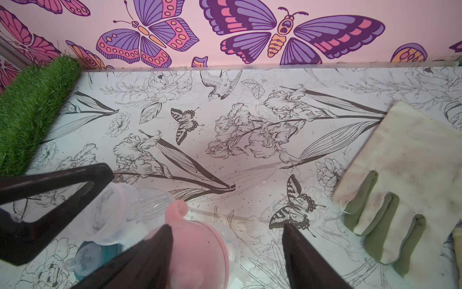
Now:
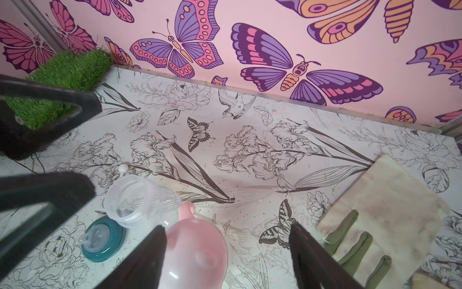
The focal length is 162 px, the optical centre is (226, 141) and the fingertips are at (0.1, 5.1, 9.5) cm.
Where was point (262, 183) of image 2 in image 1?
[263, 162]
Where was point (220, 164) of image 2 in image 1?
[213, 151]
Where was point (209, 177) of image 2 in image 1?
[204, 168]
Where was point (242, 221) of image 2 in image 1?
[247, 209]
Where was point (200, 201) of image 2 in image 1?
[197, 196]
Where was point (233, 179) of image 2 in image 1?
[230, 164]
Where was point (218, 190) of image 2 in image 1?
[215, 180]
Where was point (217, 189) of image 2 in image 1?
[214, 179]
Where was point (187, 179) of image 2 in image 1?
[180, 175]
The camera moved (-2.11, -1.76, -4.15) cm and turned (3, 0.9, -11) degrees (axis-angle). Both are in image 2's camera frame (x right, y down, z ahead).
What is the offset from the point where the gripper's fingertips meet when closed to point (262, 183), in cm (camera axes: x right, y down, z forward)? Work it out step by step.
Same point in image 1: (263, 162)
Lens distortion: small
Corrected for the turn = (263, 162) rotated by (-3, -0.9, 11) degrees = (255, 177)
Parallax in x = 255 − 262 = -7 px, too small to triangulate
Depth by eye ≈ 33.9 cm
Right of the camera ≈ 7.5 cm
Down from the camera ≈ 8.1 cm
Offset = (right, down, depth) − fingertips = (7.5, 8.1, 33.9) − (0.1, 5.1, 9.5) = (7.4, 3.0, 24.4) cm
If I closed now, would that point be between the fingertips? no
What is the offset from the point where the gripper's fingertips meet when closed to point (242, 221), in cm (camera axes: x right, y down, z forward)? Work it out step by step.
Same point in image 1: (247, 209)
Lens distortion: small, but non-square pixels can throw off triangulation
Depth by eye ≈ 30.5 cm
Right of the camera ≈ 3.0 cm
Down from the camera ≈ 14.0 cm
Offset = (right, down, depth) − fingertips = (3.0, 14.0, 30.5) − (0.1, 5.1, 9.5) = (2.9, 8.9, 21.0) cm
If I closed now, would that point be between the fingertips? no
